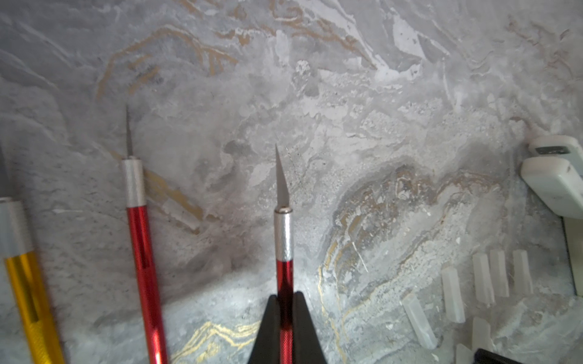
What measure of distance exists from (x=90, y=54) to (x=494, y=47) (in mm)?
290

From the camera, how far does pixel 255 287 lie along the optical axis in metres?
0.119

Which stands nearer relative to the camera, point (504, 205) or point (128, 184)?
point (128, 184)

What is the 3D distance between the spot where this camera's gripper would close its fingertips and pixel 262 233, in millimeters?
37

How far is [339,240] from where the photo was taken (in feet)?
0.450

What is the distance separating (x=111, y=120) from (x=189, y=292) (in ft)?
0.282

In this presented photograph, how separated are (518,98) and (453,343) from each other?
22.7 cm

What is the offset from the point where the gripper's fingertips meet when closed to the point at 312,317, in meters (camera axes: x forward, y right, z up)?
(0.038, 0.017, -0.030)

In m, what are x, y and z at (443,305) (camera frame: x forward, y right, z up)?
(0.179, 0.138, -0.099)

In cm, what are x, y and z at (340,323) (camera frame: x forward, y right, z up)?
(14.2, 3.7, -8.9)

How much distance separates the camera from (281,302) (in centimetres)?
8.7

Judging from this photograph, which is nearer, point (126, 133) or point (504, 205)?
point (126, 133)

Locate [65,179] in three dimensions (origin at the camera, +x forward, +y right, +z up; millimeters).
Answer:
(87, -95, 3)

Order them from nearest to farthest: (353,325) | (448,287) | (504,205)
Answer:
(353,325), (448,287), (504,205)

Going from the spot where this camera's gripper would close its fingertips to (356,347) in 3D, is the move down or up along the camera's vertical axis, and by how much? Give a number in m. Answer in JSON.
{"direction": "down", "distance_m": 0.059}

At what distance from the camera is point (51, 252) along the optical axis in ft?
0.286

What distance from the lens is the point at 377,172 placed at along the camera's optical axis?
0.144 m

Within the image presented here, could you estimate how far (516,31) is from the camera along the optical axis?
0.189 meters

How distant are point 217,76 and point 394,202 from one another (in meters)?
0.141

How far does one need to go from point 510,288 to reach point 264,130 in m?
0.297

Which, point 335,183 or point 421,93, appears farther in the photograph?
point 421,93

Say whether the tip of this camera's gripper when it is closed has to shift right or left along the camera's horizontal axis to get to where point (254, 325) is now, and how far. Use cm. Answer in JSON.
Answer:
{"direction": "left", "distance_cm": 1.9}

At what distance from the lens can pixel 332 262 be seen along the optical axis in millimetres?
136

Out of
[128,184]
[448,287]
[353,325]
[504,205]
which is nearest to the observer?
[128,184]

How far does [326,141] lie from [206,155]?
0.071 m

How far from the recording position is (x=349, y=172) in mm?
137

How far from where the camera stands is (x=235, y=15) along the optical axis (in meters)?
0.106
